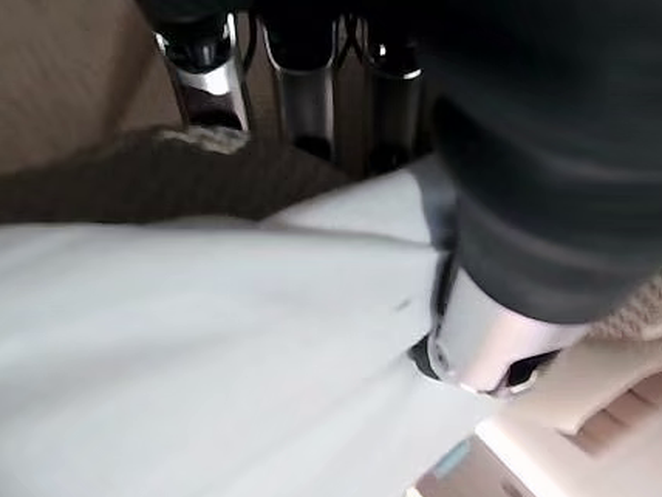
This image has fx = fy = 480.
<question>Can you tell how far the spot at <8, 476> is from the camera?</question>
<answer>8.5 cm</answer>
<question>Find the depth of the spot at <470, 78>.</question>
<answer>6.4 cm</answer>
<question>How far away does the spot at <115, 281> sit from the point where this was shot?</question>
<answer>9.6 cm</answer>
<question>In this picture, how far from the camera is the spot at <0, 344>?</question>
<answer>8.9 cm</answer>
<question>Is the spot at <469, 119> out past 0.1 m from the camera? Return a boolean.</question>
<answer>False</answer>
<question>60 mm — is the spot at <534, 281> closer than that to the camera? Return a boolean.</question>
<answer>False</answer>
